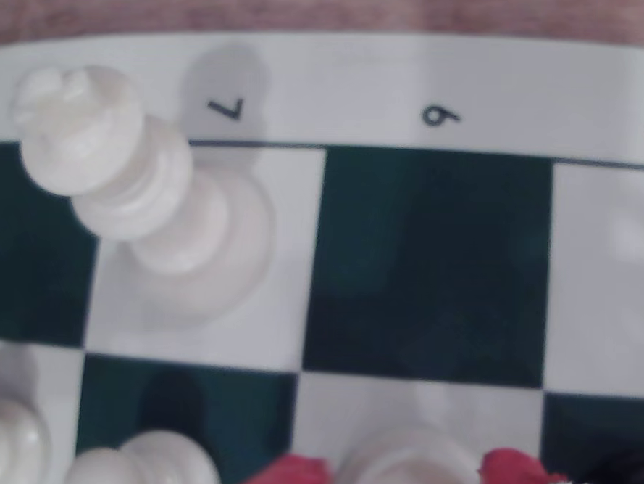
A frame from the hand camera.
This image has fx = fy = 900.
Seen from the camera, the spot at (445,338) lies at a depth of 14 cm.
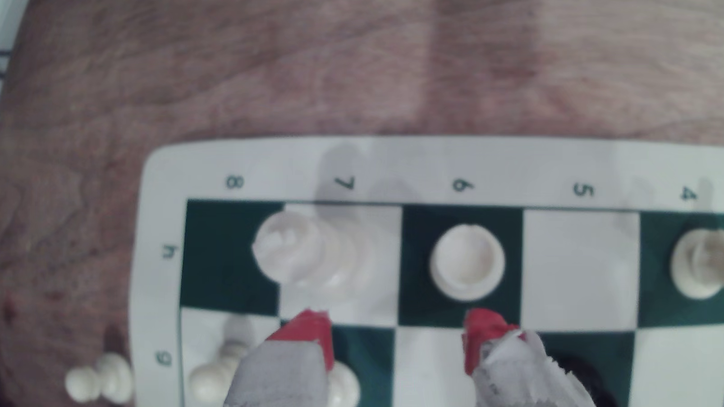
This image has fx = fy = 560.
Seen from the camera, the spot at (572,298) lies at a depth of 16 cm.
